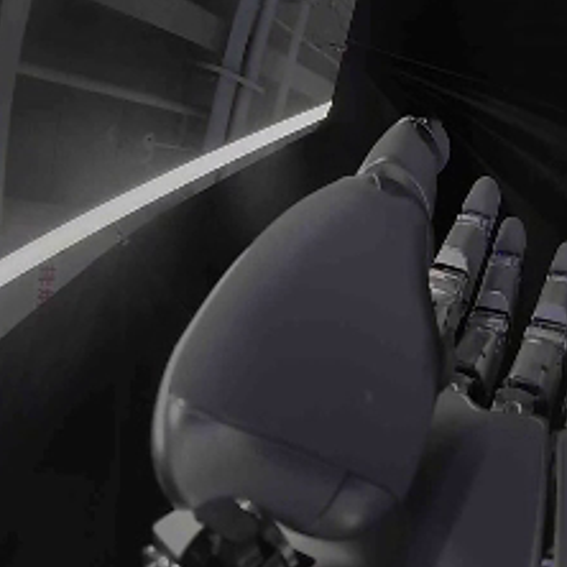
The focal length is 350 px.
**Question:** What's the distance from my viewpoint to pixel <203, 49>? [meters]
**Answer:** ~2.061 m

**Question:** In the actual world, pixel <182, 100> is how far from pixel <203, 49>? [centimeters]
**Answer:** ~29.8 cm

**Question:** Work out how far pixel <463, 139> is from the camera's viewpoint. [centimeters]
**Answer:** ~96.6 cm

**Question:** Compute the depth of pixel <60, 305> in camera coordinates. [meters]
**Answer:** ~0.872 m

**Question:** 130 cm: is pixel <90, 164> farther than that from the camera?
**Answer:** yes

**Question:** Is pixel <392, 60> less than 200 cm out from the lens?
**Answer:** yes

